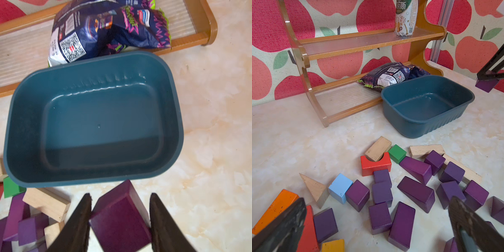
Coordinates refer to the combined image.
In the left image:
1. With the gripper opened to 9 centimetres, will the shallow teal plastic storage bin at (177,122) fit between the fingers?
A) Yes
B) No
B
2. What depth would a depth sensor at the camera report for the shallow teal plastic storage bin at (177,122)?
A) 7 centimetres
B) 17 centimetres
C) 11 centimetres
B
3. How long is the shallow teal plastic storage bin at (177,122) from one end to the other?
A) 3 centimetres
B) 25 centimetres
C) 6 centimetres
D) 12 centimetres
B
